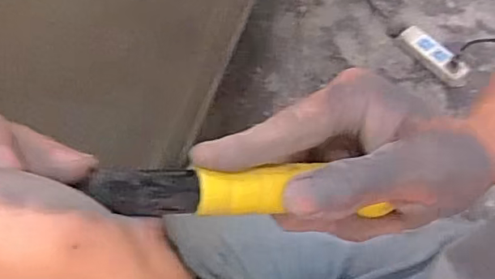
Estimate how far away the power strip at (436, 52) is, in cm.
112.1
